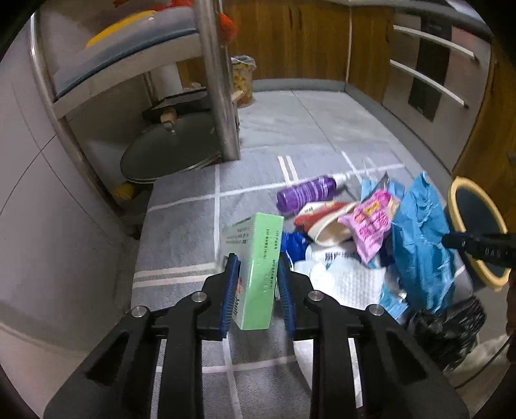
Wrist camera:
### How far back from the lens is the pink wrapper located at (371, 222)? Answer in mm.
185

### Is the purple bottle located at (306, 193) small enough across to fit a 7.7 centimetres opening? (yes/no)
Yes

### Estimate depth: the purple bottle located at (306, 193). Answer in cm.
26.7

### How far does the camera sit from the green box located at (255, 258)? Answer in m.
0.111

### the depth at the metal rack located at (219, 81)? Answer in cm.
24.6

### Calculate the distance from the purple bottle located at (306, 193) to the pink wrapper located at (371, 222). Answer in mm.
104

